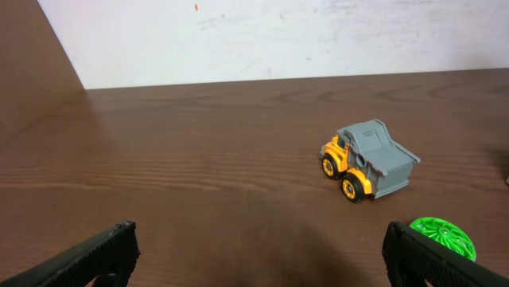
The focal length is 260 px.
Prompt: To pick up the truck, how wide is it across?
a) 13 centimeters
b) 4 centimeters
c) 6 centimeters
d) 9 centimeters
Response: d

Prompt: Estimate the real-world distance between the green disc @ <439, 229> and the truck @ <367, 160>.
a) 9 centimeters
b) 5 centimeters
Response: a

